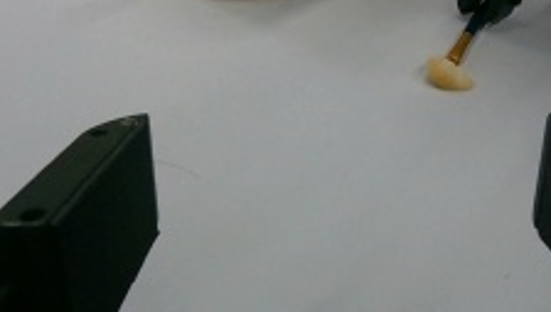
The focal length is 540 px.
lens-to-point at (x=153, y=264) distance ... 213 millimeters
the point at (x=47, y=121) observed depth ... 269 millimeters
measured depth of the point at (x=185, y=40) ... 324 millimeters
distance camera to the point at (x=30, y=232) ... 67 millimeters
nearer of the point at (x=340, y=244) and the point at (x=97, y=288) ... The point at (x=97, y=288)
